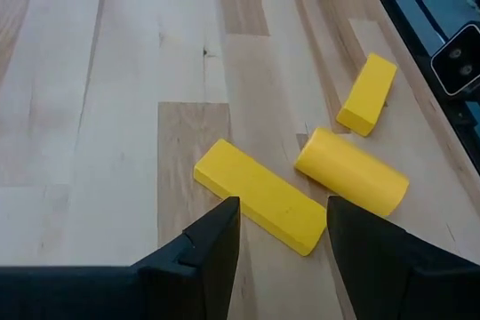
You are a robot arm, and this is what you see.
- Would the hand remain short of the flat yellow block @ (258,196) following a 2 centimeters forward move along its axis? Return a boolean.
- True
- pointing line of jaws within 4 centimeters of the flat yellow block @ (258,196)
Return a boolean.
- True
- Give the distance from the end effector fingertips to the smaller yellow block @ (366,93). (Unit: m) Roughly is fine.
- It measures 0.14 meters.
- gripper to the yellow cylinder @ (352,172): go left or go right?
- Hmm, right.
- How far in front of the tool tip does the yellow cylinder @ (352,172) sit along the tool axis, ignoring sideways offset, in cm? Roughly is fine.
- About 5 centimeters, forward only.
